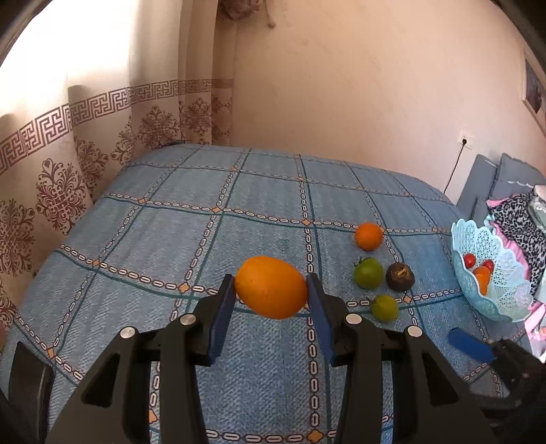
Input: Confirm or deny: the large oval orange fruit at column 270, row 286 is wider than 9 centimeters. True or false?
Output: false
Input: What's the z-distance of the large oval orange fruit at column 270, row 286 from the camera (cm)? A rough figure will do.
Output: approximately 11 centimeters
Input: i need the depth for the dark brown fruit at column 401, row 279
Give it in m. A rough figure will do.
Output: approximately 0.21 meters
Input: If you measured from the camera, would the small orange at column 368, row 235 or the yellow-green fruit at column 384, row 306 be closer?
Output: the yellow-green fruit
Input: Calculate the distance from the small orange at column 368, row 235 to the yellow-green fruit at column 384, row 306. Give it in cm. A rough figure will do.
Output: approximately 10 centimeters
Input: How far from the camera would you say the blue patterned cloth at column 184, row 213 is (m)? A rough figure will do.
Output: approximately 0.27 meters
